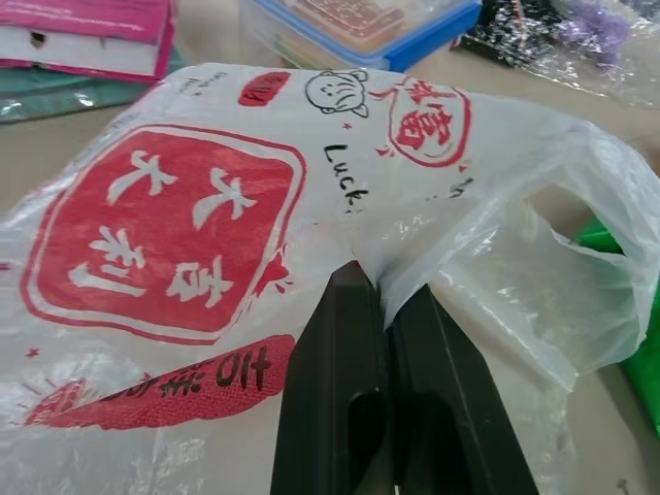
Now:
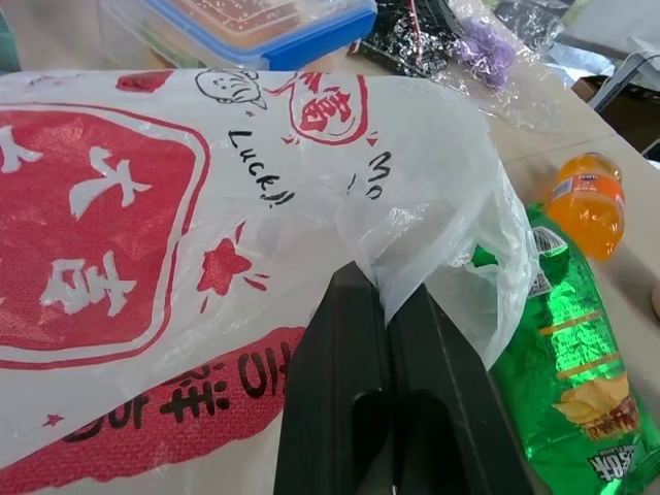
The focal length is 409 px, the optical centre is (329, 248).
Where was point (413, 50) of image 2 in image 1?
[516, 37]
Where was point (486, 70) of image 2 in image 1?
[596, 49]
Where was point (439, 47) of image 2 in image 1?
[544, 31]
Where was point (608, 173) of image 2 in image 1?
out of view
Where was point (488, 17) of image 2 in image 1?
out of view
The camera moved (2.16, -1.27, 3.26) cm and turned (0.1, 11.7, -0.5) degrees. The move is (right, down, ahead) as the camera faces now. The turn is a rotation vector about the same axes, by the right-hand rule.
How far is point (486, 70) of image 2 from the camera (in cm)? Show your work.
Match in image 1: (596, 49)
Lens distortion: small
Corrected for the turn = (596, 49) rotated by (-0.1, -11.7, 0.5) degrees = (491, 72)
Shift in x = 491 - 486 = 5 px, too small to triangulate
Depth by eye ≈ 48.8 cm
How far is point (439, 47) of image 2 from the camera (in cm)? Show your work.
Match in image 1: (544, 31)
Lens distortion: small
Corrected for the turn = (544, 31) rotated by (-0.1, -11.7, 0.5) degrees = (448, 50)
Shift in x = 448 - 439 = 9 px, too small to triangulate
Depth by eye ≈ 43.9 cm
